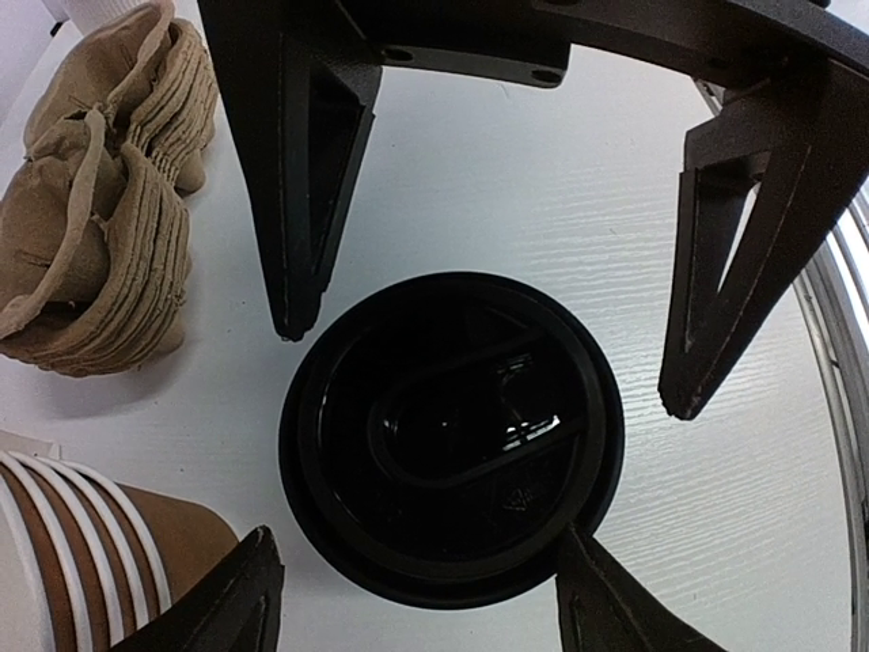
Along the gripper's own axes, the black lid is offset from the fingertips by 1cm to the right, 1cm up and 3cm forward.
